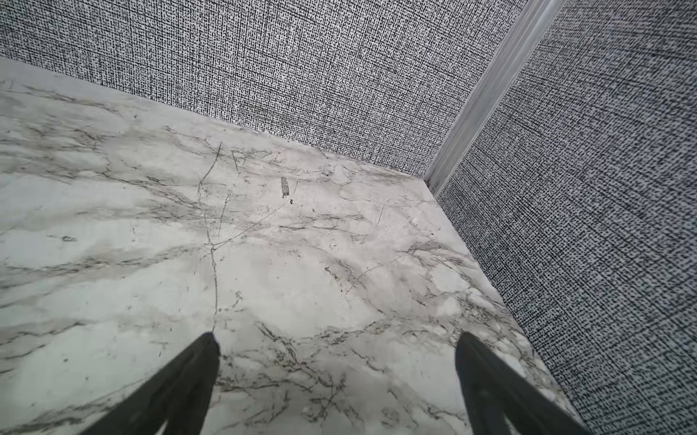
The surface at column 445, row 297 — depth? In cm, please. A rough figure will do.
28 cm
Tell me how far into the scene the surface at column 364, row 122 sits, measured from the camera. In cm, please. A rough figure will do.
49 cm
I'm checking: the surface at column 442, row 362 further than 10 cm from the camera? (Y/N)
Y
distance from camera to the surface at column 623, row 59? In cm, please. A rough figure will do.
30 cm
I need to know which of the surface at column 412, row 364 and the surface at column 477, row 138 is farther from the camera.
the surface at column 477, row 138
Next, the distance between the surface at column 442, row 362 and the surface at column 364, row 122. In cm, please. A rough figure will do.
41 cm
